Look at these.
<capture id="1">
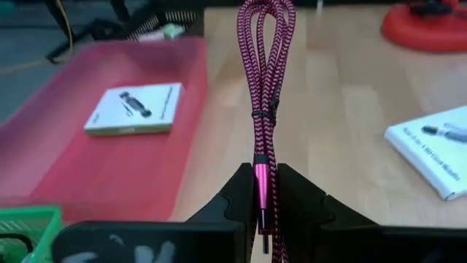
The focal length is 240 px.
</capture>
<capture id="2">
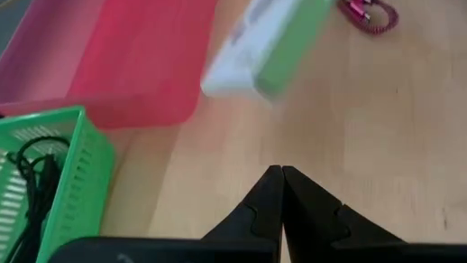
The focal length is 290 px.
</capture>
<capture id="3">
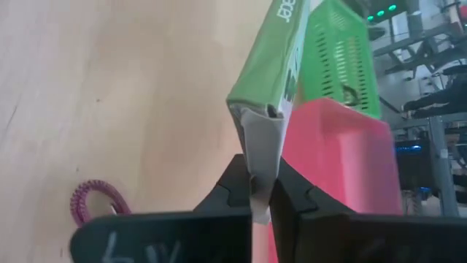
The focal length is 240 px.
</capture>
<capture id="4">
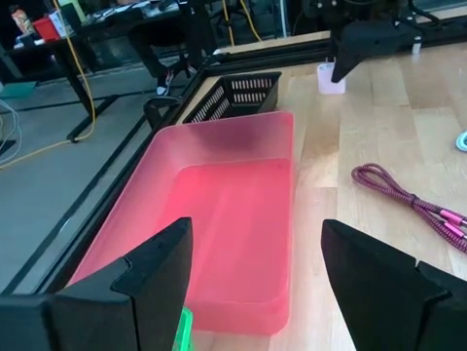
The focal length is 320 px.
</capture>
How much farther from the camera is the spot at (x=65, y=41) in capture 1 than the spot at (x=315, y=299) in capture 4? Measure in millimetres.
2151
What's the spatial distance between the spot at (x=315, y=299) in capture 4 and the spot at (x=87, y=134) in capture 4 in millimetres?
2676
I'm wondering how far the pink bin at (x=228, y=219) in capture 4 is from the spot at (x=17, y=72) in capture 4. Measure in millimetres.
4431
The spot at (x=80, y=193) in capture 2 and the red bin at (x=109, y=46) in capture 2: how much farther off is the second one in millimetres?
128
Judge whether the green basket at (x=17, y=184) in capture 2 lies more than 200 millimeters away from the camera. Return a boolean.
True
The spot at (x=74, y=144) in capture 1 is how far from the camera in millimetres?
306
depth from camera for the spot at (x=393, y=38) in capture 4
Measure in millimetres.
397
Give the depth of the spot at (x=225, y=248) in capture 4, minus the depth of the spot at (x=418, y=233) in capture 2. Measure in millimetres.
168
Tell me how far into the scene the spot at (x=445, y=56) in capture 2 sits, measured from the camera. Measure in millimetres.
215
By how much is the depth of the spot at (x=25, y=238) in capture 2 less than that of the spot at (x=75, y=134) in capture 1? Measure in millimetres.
83
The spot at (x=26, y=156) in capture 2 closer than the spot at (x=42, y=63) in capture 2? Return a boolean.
True
